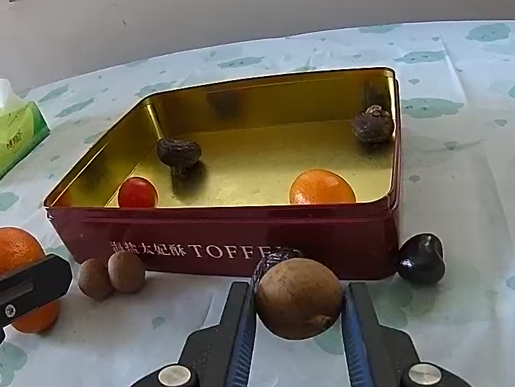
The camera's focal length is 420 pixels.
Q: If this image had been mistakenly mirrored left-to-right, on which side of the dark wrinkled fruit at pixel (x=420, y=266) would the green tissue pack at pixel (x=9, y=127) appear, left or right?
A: right
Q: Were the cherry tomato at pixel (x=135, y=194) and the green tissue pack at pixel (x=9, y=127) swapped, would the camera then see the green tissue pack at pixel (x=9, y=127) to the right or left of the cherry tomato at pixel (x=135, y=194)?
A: right
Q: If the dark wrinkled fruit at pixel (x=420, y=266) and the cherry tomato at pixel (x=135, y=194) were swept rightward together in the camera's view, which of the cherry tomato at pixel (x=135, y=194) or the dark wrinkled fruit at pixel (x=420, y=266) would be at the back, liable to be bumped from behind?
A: the cherry tomato
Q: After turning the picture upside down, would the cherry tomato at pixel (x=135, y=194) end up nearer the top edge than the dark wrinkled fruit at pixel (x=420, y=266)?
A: no
